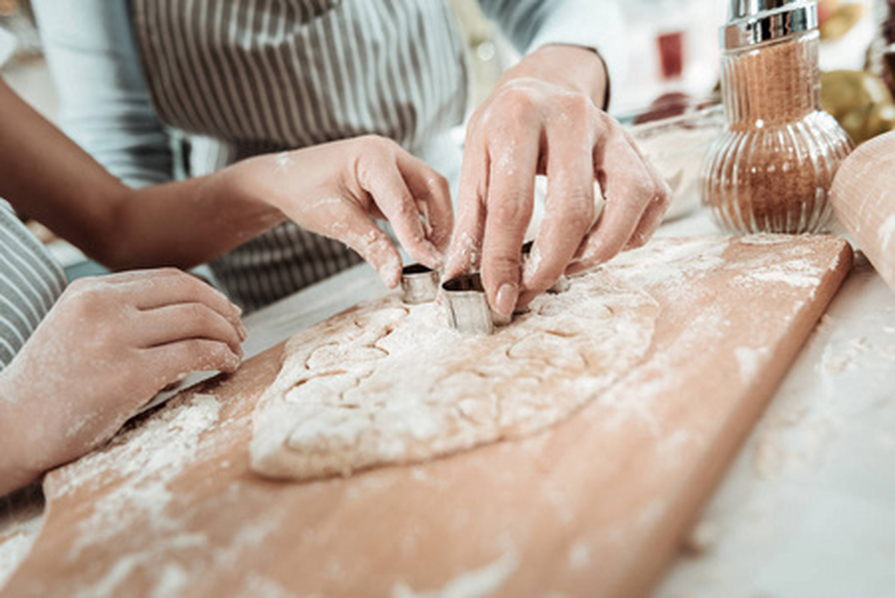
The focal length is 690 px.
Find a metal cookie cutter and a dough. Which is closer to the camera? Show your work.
Metal cookie cutter: at (467, 305), depth: about 43.6 cm
Dough: at (443, 379), depth: about 38.7 cm
Compare the depths: 38.7 < 43.6
Answer: dough
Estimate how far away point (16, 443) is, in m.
0.374
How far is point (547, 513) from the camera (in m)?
0.282
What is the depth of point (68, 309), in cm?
40.7
